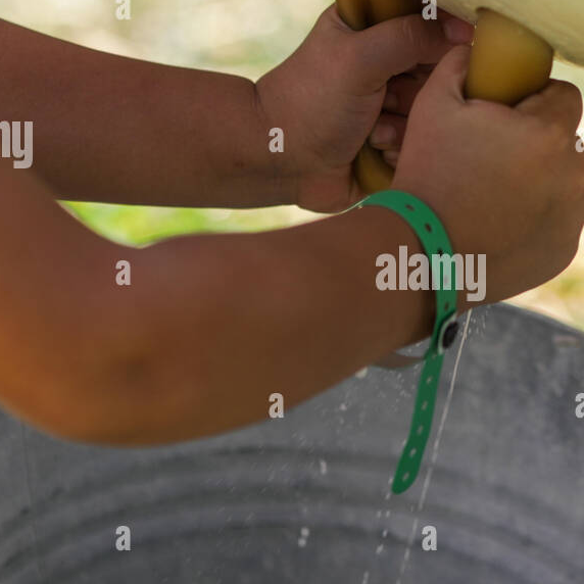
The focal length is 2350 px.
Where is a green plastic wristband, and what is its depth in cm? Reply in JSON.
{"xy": [439, 331], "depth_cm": 76.6}
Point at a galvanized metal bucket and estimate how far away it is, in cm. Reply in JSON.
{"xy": [321, 545], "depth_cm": 102.3}
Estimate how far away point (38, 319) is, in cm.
69.3
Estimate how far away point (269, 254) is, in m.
0.733
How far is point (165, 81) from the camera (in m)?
0.914
